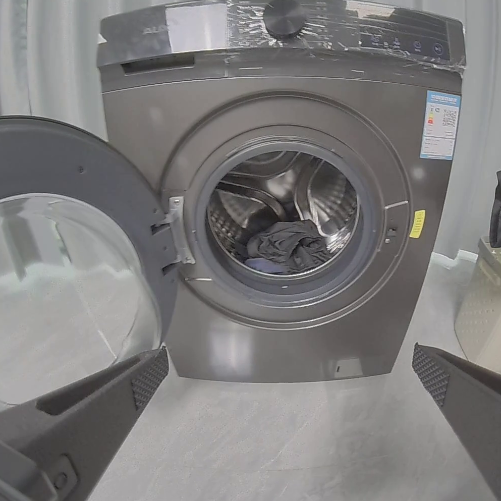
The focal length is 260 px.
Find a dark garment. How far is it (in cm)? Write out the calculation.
Position in the image: (293, 245)
Edges: (247, 249), (325, 245)
Apparent span = √((325 − 247)² + (249 − 245)²) = 78 px
Real span ≈ 19.3 cm
Distance from the camera = focal length × real span ÷ apparent span = 260 × 19.3 ÷ 78 = 64.3 cm
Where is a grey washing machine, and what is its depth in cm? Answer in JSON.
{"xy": [313, 113], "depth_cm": 38.4}
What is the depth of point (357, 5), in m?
0.313
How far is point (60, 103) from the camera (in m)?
0.781
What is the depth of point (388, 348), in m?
0.600
